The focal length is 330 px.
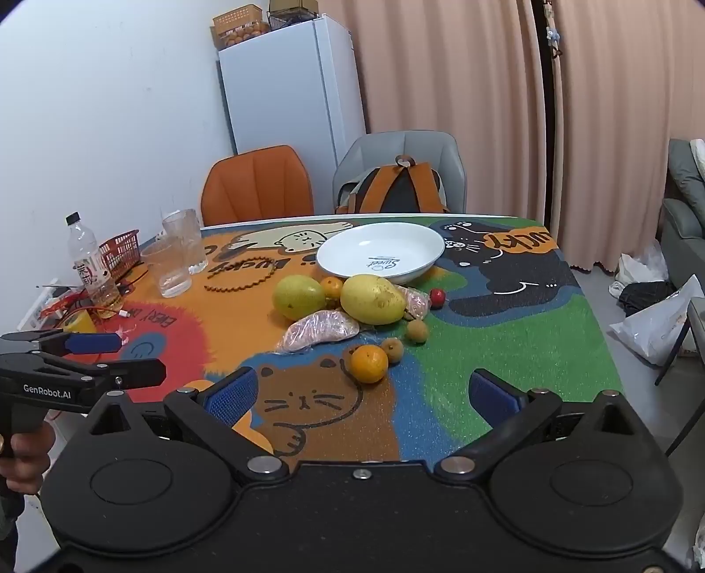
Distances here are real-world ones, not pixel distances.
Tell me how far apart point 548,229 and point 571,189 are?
286 mm

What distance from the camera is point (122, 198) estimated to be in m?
0.854

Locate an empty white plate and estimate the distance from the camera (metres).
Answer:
(380, 251), 0.579 metres

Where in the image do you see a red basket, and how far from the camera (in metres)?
[119, 254], 0.709 metres

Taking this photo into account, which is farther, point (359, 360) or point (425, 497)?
point (359, 360)

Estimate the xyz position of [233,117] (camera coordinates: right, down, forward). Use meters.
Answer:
(-0.594, -0.804, 1.292)

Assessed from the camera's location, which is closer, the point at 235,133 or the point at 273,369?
the point at 273,369

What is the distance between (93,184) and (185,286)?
0.608 m

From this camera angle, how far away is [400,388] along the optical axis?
0.327 m

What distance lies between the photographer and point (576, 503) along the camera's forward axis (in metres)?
0.039

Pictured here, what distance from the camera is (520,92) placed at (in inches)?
51.54

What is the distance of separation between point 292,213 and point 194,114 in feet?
2.084

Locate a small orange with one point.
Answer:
(369,362)

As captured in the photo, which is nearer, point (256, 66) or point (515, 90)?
point (256, 66)

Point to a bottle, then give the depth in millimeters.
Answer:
(88, 260), 473 millimeters

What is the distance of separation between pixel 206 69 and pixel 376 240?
1.277 meters

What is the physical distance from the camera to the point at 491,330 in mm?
379

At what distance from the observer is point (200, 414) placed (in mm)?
72

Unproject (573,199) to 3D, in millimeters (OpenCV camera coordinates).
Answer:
(1176, -509, 1499)

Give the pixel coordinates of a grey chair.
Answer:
(401, 148)

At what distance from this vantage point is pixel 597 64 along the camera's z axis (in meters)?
1.056

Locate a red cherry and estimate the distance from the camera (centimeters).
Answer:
[437,295], 42.5 centimeters

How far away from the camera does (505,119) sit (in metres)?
1.432
